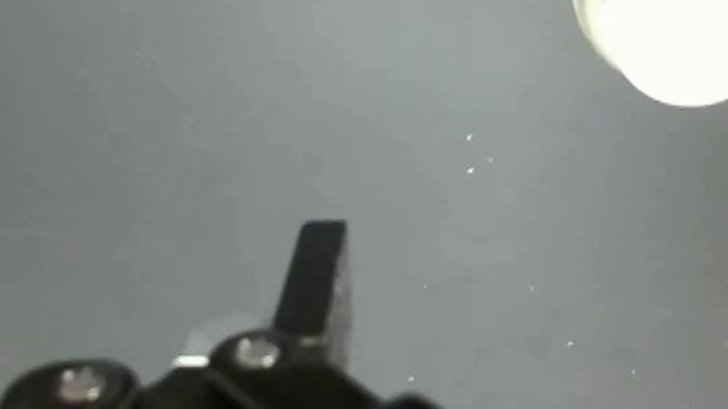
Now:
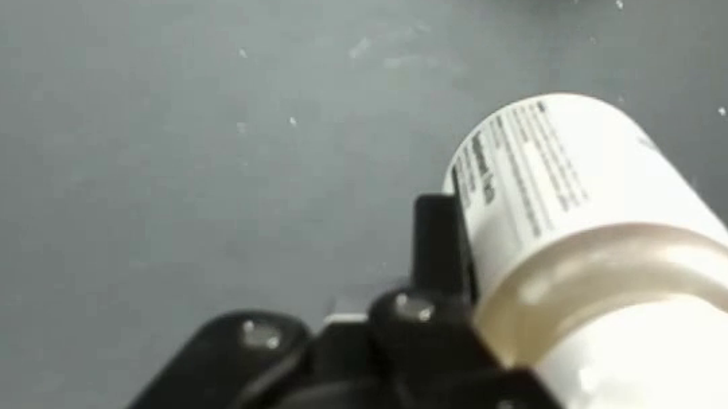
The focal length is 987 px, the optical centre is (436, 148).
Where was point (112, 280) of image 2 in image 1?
out of view
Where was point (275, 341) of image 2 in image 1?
on the gripper
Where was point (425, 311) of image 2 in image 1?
on the gripper
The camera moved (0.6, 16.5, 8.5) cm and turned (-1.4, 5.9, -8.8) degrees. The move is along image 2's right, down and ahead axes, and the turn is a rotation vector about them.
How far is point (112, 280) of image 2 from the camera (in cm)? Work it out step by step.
Same point in image 1: out of view, so can't triangulate
Depth ≈ 37.8 cm
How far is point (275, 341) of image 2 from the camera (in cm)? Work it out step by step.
Same point in image 1: it moves with the camera, so can't triangulate
Depth ≈ 11.5 cm
